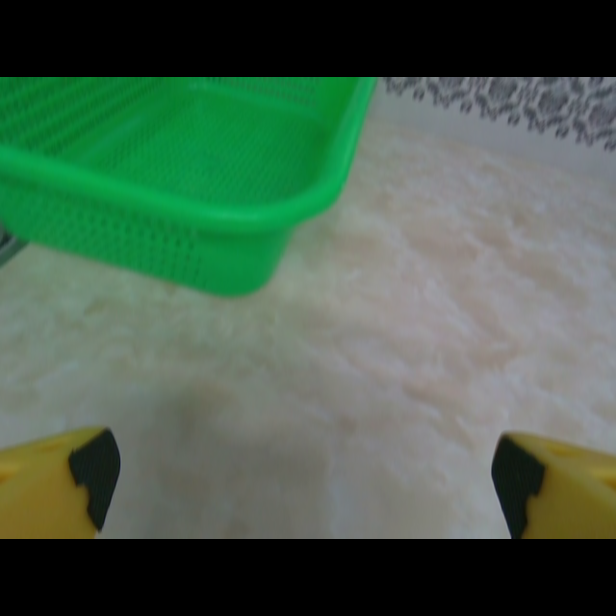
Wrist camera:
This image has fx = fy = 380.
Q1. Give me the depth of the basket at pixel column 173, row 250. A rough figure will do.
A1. Looking through the camera, the basket at pixel column 173, row 250 is about 21 cm away.

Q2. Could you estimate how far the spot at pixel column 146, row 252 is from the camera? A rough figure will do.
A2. The z-distance from the camera to the spot at pixel column 146, row 252 is 22 cm.

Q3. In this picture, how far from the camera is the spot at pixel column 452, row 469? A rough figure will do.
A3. The distance from the camera to the spot at pixel column 452, row 469 is 21 cm.

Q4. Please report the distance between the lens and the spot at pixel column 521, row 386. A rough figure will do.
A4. The spot at pixel column 521, row 386 is at a depth of 25 cm.

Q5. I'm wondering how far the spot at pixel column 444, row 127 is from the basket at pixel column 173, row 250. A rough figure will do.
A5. The straight-line distance between the basket at pixel column 173, row 250 and the spot at pixel column 444, row 127 is 42 cm.

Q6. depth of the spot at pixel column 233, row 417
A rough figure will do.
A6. Along the camera's viewing axis, the spot at pixel column 233, row 417 is 21 cm out.

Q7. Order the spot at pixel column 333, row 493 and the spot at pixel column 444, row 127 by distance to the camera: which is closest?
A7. Of the spot at pixel column 333, row 493 and the spot at pixel column 444, row 127, the camera is closer to the spot at pixel column 333, row 493.

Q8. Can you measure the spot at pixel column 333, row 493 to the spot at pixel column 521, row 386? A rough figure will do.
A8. A string stretched from the spot at pixel column 333, row 493 to the spot at pixel column 521, row 386 would measure 15 cm.

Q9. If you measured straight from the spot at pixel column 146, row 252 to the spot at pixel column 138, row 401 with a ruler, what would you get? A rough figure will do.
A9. Measured point to point, the spot at pixel column 146, row 252 and the spot at pixel column 138, row 401 are 9 cm apart.

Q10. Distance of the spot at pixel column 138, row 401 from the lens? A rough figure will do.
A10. Relative to the camera, the spot at pixel column 138, row 401 sits at a depth of 21 cm.

